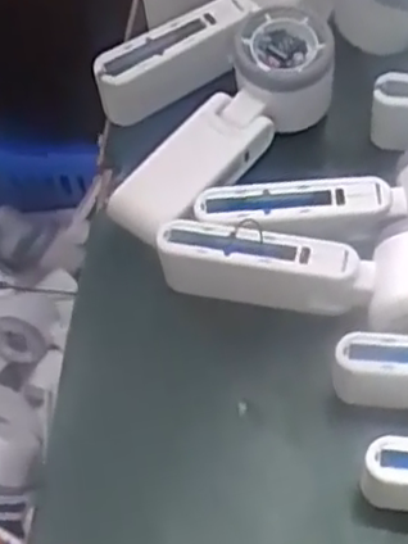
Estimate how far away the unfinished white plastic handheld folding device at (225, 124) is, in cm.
47.4
